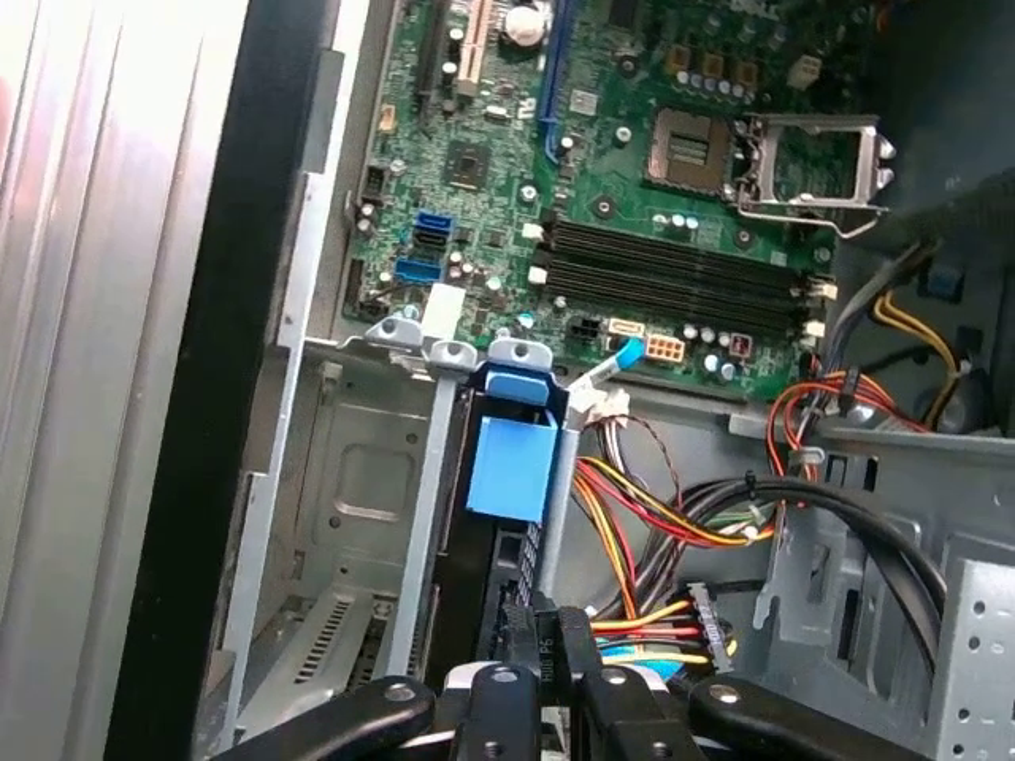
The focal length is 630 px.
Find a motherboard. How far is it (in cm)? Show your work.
Position in the image: (608, 173)
Endpoints: (371, 155), (877, 208)
Apparent span = √((877 - 371)² + (208 - 155)²) = 509 px
Actual span ≈ 24.9 cm
Distance from the camera = focal length · actual span / apparent span = 630 · 24.9 / 509 = 30.8 cm
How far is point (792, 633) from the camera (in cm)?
27.9
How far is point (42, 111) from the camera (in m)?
0.311
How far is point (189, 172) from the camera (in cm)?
31.7
